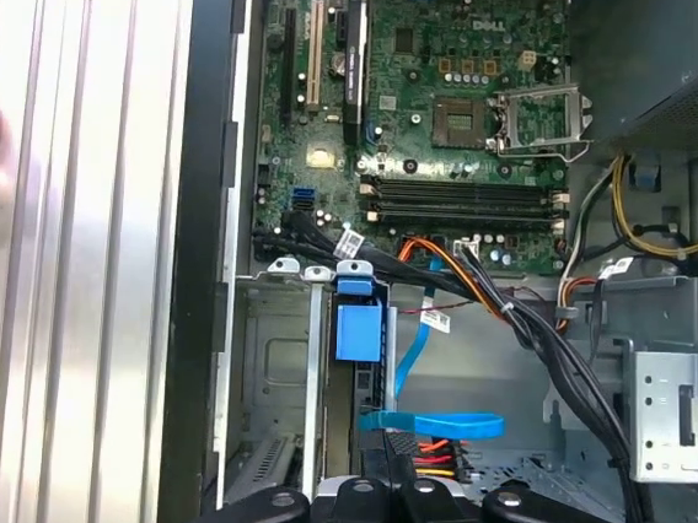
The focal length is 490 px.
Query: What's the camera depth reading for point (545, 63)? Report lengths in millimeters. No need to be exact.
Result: 390
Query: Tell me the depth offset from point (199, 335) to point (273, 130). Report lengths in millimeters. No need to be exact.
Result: 170
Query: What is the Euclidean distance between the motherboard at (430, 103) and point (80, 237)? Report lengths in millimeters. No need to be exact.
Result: 302
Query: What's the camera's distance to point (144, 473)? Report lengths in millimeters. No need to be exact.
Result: 375
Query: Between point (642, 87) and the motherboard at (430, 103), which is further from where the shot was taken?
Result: motherboard at (430, 103)
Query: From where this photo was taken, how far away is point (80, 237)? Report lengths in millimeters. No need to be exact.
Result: 394
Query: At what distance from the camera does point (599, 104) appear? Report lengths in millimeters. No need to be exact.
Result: 352
